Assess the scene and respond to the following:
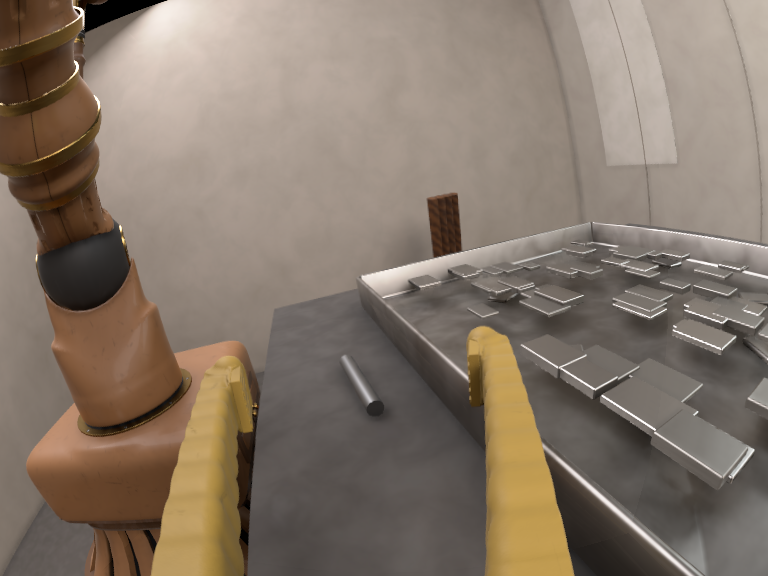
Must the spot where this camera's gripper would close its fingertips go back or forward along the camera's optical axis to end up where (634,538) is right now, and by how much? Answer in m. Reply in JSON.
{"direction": "back", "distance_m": 0.126}

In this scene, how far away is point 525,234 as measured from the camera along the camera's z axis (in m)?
2.402

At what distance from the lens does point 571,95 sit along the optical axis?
7.139 feet

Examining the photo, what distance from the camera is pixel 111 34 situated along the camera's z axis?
56.18 inches

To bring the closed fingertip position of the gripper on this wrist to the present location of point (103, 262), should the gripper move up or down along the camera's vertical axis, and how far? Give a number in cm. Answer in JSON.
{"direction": "up", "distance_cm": 8.7}

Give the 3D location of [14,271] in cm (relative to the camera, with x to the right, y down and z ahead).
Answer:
(-193.1, -8.6, 118.5)

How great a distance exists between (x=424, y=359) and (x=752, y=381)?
335 mm

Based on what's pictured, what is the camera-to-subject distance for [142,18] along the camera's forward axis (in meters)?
1.463

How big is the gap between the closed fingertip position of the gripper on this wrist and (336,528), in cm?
11.1

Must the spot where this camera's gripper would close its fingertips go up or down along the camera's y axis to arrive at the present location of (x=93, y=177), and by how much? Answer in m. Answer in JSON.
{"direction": "up", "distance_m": 0.179}

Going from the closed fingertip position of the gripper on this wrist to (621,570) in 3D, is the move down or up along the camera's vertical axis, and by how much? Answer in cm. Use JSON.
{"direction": "down", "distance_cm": 7.8}

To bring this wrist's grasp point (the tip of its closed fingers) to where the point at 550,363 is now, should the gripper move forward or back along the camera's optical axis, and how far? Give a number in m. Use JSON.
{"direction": "forward", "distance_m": 0.056}

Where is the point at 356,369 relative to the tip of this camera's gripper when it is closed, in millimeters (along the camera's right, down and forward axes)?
(-13, 37, 171)

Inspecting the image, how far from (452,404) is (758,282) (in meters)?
0.562

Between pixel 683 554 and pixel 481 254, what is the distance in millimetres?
639

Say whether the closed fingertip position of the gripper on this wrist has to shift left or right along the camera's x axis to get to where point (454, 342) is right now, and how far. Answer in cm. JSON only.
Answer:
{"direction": "right", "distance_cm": 10.5}

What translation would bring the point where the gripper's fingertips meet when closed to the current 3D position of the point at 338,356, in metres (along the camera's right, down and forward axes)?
(-0.044, 0.038, 0.254)

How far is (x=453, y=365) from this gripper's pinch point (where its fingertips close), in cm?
9.1

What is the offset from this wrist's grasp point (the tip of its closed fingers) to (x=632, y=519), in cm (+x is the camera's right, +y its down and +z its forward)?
(12.4, 4.5, -11.9)

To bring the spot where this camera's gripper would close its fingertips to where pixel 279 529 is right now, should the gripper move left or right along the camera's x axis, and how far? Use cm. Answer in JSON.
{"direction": "left", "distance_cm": 5.6}
